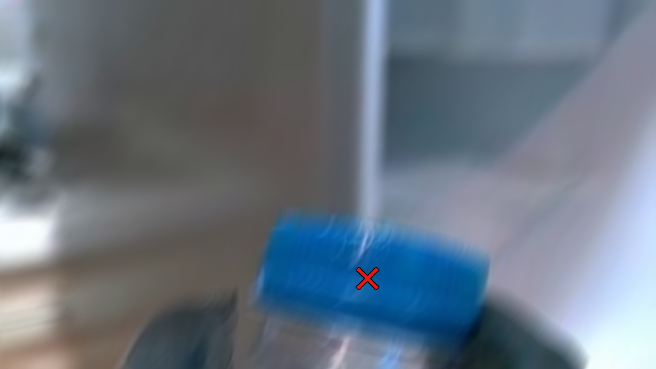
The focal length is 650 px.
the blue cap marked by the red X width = 1.3 cm
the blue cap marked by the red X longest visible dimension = 3.0 cm
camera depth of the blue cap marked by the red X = 8.4 cm
